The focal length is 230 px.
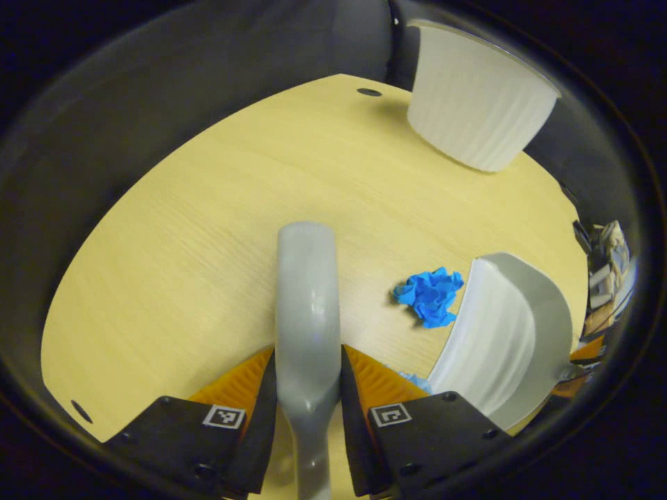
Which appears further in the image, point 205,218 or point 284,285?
point 205,218

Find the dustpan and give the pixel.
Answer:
(504, 333)

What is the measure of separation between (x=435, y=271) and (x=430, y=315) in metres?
0.05

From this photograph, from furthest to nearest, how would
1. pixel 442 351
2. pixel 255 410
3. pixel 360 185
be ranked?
pixel 360 185, pixel 442 351, pixel 255 410

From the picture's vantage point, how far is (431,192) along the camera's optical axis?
24.8cm

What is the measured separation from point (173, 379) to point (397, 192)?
323 millimetres

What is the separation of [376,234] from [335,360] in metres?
0.14

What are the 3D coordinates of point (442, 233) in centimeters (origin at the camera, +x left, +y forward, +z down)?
(-12.1, 22.4, -2.0)

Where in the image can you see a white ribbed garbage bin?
[476,104]

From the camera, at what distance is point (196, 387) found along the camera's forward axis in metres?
0.13

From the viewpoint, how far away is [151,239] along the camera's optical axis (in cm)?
18.7

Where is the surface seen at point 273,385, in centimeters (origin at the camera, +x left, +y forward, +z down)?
(3.1, 10.0, 8.7)

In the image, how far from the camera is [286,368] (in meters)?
0.11

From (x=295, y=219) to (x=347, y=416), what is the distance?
0.617 feet

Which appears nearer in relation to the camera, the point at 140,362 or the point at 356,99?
the point at 140,362

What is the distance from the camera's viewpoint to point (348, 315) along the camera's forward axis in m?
0.18

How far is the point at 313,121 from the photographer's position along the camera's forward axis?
0.29 metres

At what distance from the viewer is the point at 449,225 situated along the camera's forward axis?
0.756 feet

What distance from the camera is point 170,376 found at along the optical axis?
0.438ft

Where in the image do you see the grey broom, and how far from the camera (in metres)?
(307, 305), 0.126 metres

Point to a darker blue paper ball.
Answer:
(429, 295)
